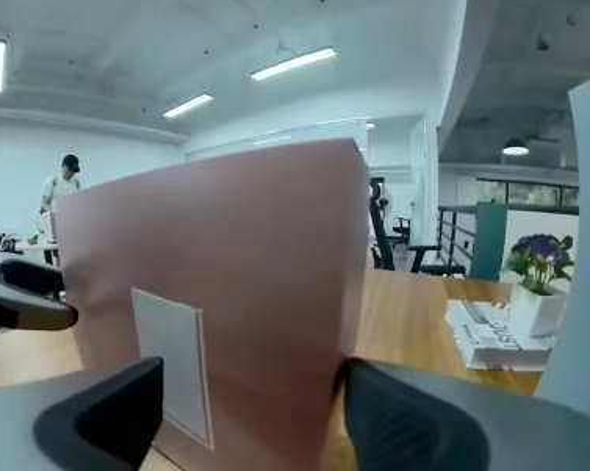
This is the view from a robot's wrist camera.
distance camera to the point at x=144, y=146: 4.61 metres
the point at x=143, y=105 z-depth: 4.18 metres
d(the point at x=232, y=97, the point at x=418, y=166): 3.97 metres
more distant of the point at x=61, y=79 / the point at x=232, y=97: the point at x=232, y=97
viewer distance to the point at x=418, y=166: 3.81 metres
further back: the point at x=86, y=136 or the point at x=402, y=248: the point at x=402, y=248
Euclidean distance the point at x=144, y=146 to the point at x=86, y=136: 1.38 metres
